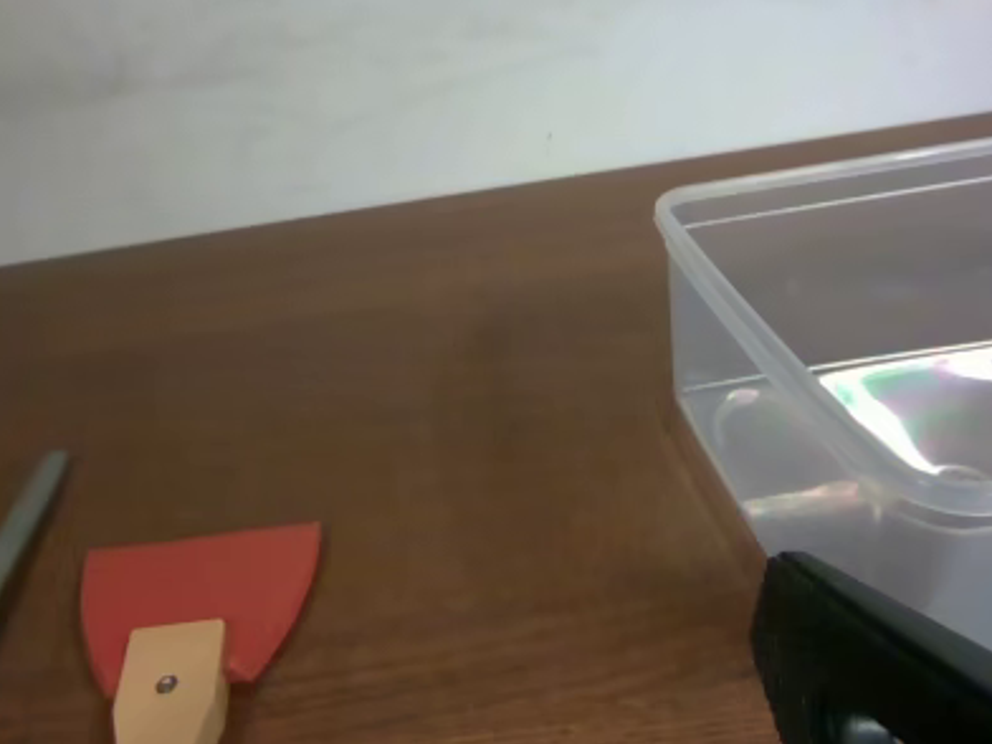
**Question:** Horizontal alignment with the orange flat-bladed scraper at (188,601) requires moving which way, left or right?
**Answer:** left

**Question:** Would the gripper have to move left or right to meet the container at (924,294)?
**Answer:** right

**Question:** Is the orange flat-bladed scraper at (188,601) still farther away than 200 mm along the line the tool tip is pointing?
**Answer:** no

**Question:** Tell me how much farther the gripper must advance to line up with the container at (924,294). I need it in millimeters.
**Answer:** 249

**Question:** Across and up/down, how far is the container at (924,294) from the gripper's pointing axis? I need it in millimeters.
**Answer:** right: 238, then down: 77

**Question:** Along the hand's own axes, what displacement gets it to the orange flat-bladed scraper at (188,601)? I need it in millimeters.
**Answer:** left: 70, then down: 163, then forward: 159

